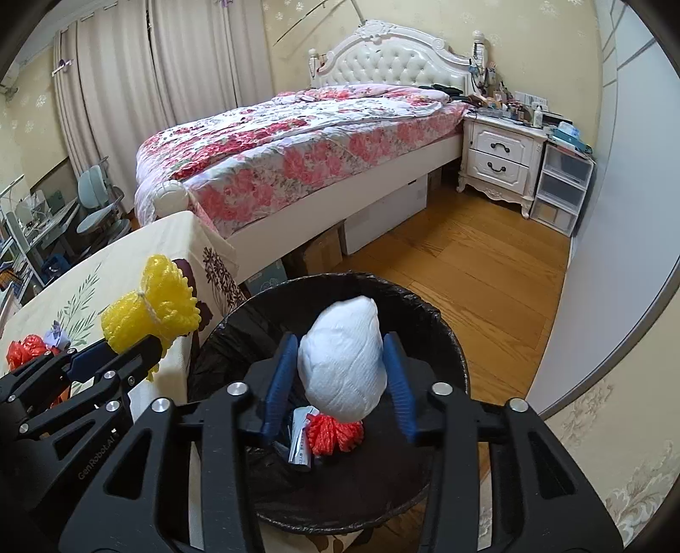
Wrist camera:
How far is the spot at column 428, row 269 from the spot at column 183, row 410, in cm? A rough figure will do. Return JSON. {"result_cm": 114}
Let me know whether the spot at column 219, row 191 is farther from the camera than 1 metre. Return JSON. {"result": false}
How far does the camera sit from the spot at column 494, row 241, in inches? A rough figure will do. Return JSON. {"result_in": 48}
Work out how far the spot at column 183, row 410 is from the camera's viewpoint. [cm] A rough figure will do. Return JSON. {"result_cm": 7}
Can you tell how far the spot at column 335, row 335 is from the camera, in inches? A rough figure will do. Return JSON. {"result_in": 4}
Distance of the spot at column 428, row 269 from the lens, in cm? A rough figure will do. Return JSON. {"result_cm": 112}
